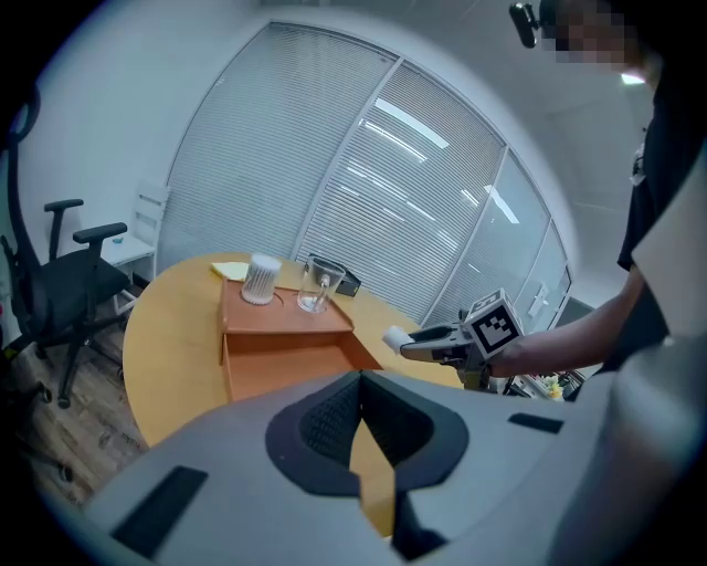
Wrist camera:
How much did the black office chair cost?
The photo doesn't show what the chair cost, so I can't tell.
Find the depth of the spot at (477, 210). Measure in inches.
41.4
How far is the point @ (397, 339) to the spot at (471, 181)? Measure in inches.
52.8
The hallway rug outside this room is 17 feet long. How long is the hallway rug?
The hallway rug is 17 feet long.
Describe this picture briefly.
A gripper faces a round-edged wooden table holding an orange-brown box and a few other items, with a person at the right, an office chair at the left and glass panels with blinds behind.
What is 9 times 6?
9 times 6 is 54.
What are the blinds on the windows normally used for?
They are normally used to block light and give privacy.
